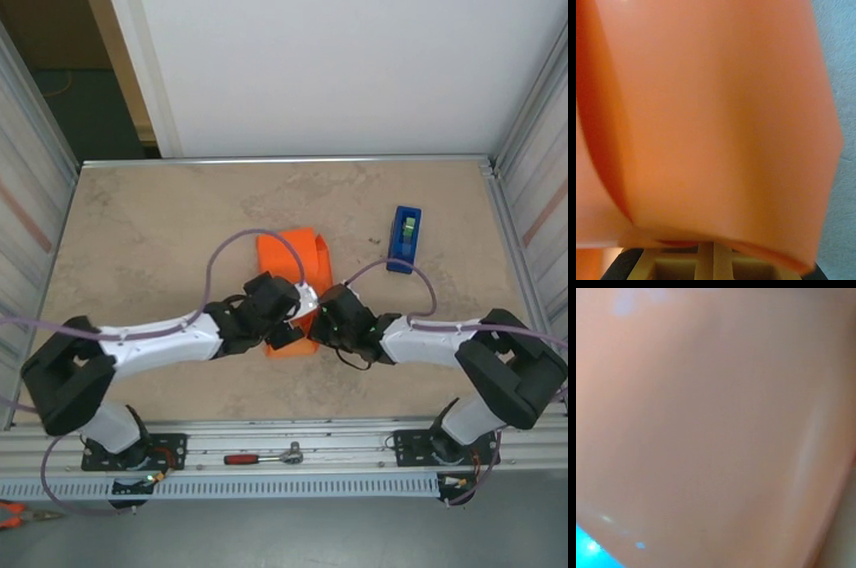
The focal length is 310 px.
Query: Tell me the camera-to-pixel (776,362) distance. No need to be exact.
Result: 116 mm.
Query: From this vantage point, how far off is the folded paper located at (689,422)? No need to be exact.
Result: 123 mm.
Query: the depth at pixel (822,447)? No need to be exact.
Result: 109 mm.
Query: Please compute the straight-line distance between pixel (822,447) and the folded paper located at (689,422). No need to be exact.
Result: 50 mm.
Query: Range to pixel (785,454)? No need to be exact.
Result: 110 mm.
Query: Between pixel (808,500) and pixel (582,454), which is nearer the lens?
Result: Pixel (808,500).
